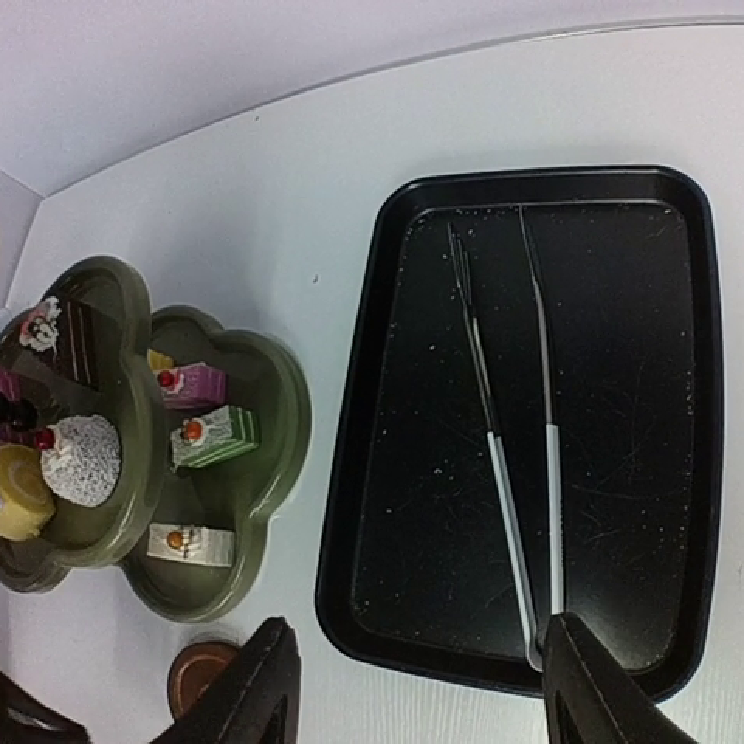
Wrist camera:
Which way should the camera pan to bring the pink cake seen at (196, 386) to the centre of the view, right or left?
Left.
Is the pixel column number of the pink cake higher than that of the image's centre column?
No.
